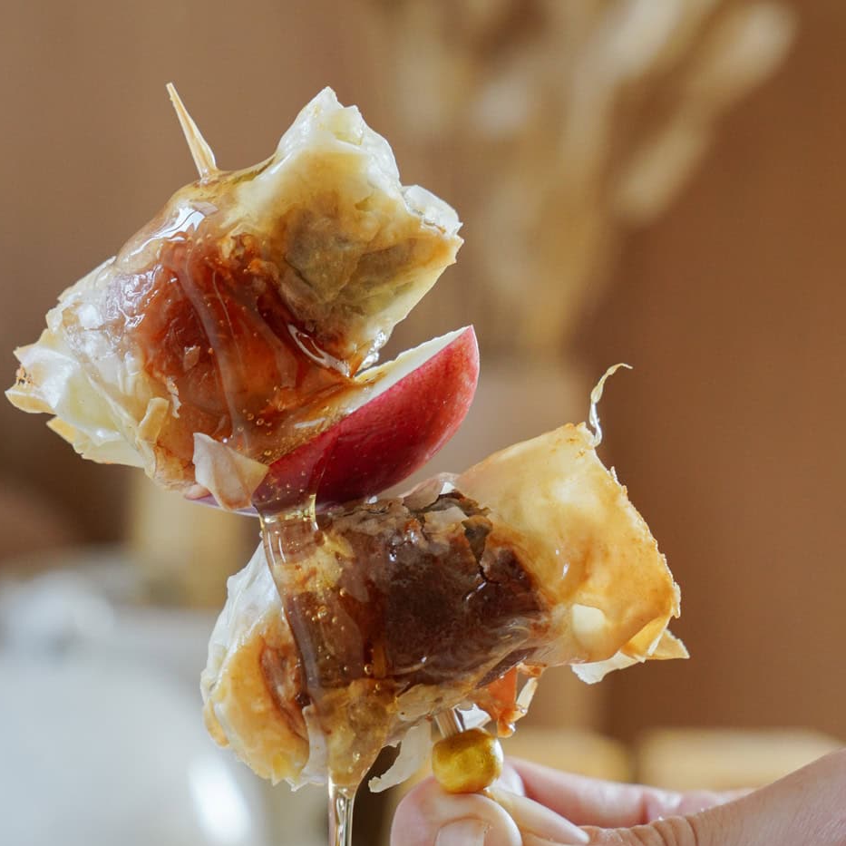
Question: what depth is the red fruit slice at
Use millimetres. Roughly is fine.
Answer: About 240 millimeters.

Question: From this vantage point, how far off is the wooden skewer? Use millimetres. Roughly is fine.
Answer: About 248 millimeters.

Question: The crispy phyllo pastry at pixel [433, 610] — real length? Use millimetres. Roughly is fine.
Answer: About 55 millimeters.

